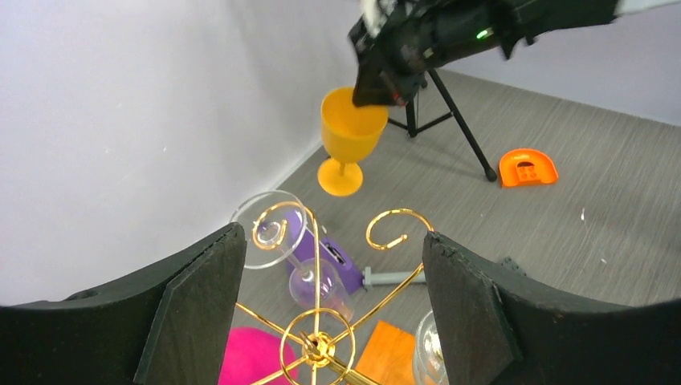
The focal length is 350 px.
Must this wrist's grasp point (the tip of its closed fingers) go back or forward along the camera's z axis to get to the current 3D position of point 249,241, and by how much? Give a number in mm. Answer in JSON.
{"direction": "forward", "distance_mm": 145}

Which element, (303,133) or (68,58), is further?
(303,133)

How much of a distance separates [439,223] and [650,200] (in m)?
0.352

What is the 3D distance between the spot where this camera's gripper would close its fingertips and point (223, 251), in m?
0.047

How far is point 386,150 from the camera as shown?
80.7 cm

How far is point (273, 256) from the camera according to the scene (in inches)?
10.99

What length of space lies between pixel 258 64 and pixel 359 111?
31.8 centimetres

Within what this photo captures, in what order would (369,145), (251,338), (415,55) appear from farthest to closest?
(369,145) → (415,55) → (251,338)

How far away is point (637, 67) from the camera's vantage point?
0.681 meters

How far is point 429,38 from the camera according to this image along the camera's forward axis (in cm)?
33.2

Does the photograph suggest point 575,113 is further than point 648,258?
Yes

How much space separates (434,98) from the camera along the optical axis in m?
0.877

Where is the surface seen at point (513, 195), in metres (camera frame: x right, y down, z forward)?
(0.329, 0.004, 0.655)

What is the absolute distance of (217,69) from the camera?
2.032ft

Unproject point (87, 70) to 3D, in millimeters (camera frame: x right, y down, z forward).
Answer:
(-354, -173, 481)

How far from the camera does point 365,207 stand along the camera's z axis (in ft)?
2.355

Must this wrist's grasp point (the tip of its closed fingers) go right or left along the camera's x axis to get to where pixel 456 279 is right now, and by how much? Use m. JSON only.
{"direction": "right", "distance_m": 0.039}

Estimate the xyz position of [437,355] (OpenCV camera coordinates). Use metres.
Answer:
(0.059, 0.098, 0.208)

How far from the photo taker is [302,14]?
703 millimetres

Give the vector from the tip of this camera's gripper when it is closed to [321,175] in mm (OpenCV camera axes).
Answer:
(-28, -48, 422)

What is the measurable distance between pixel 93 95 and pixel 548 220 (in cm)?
75.7

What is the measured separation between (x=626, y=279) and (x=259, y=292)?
60.3 centimetres

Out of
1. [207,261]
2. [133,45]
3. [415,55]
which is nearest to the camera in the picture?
[207,261]

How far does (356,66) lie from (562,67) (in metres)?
0.474

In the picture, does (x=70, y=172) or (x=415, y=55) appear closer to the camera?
(x=415, y=55)

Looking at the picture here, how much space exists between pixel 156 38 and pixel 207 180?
0.890ft

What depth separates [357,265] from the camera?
639 mm
